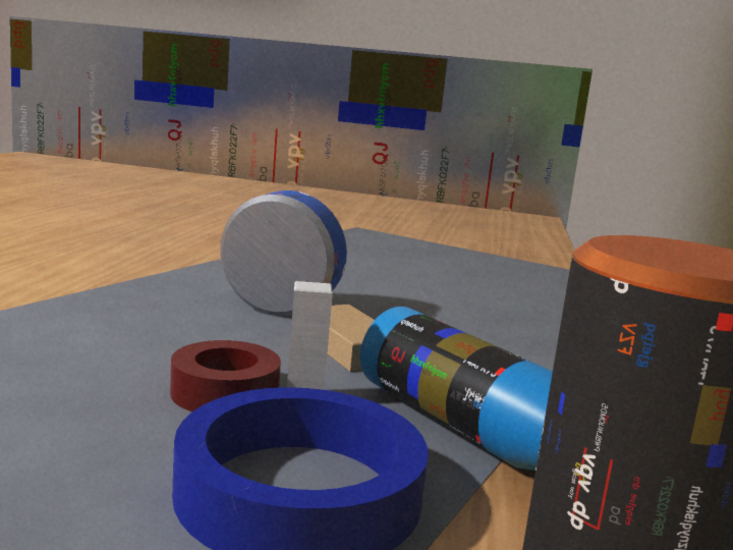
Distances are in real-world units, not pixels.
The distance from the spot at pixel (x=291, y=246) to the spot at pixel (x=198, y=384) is 16 centimeters.
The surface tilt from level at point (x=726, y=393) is 90°.
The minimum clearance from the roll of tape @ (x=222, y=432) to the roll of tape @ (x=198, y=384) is 2 centimeters.
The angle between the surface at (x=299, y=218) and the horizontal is 89°.
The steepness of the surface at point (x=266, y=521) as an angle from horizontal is 90°.
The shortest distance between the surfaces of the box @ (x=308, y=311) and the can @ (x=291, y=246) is 11 centimeters.
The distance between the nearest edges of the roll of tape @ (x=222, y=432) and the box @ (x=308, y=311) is 3 centimeters.
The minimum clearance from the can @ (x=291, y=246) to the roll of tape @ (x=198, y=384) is 10 centimeters.
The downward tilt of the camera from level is 14°.
